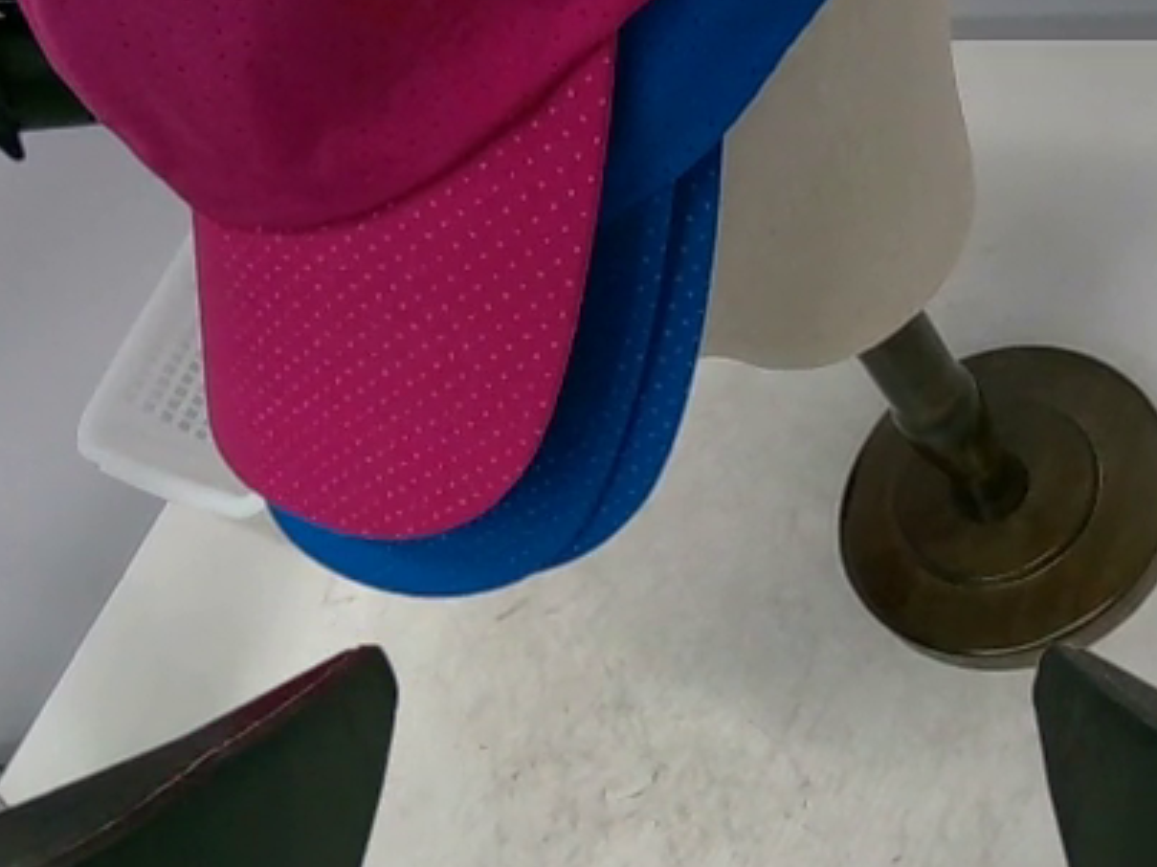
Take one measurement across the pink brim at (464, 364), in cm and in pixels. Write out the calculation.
Real span ≈ 5.9 cm
Opposite edges: (396, 201), (513, 482)
Apparent span = sqrt((513 - 396)^2 + (482 - 201)^2) = 304 px
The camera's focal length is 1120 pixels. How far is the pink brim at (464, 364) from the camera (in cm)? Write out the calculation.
Depth = focal length * real span / apparent span = 1120 * 5.9 / 304 = 21.7 cm
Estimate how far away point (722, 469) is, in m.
0.614
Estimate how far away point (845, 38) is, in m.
0.234
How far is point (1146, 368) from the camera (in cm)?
51.4
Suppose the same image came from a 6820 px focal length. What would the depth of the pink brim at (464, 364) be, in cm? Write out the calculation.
Depth = focal length * real span / apparent span = 6820 * 5.9 / 304 = 132.4 cm
